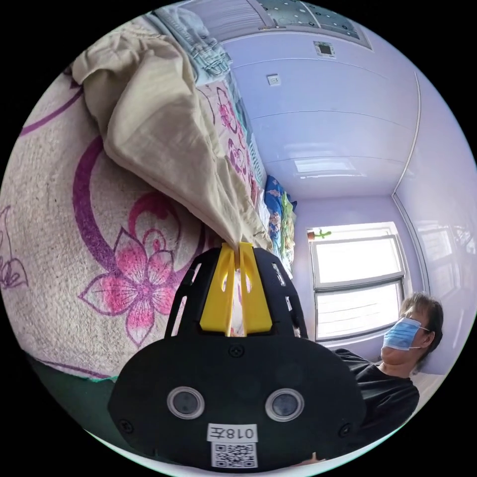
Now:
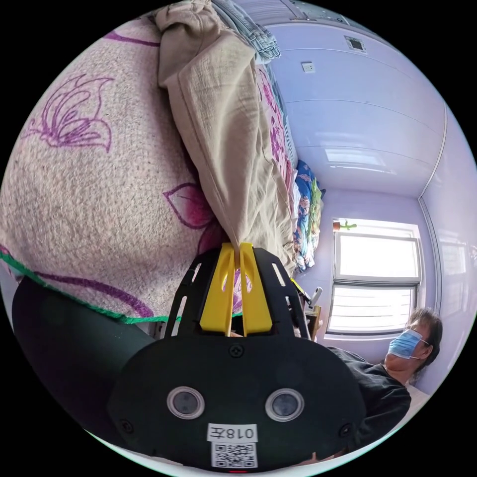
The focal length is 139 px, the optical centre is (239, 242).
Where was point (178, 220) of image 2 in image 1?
[98, 314]
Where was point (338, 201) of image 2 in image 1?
[310, 211]
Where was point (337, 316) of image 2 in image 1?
[322, 323]
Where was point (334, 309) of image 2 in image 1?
[318, 317]
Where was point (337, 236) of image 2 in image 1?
[312, 246]
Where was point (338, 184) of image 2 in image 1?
[309, 194]
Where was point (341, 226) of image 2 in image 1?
[315, 235]
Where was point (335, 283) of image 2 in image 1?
[316, 292]
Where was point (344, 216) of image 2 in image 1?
[318, 225]
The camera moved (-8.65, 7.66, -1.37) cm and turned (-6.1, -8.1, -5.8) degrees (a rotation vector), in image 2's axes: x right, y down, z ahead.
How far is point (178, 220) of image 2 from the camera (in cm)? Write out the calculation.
Same point in image 1: (98, 314)
Lens distortion: too large to triangulate
Depth by eye ≈ 13.7 cm
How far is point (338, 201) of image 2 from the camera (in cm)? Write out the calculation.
Same point in image 1: (310, 211)
Lens distortion: too large to triangulate
Depth by eye ≈ 195.7 cm
